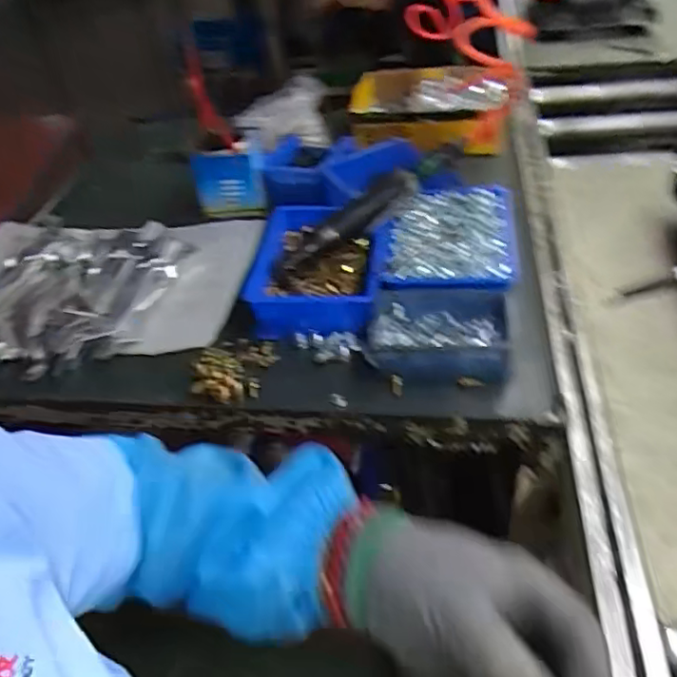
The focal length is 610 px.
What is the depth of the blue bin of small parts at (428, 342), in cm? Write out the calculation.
Edge pixels: (367, 333), (508, 337)
Physical size ≈ 15.1 cm
Size in pixels = √((508 − 367)² + (337 − 333)²) = 141 px
Distance from the camera = focal length × physical size ÷ size in pixels = 610 × 15.1 ÷ 141 = 65.3 cm
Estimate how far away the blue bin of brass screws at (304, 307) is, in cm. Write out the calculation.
Edge pixels: (242, 290), (377, 290)
Physical size ≈ 16.7 cm
Size in pixels = 377 − 242 = 135 px
Distance from the camera = focal length × physical size ÷ size in pixels = 610 × 16.7 ÷ 135 = 75.5 cm
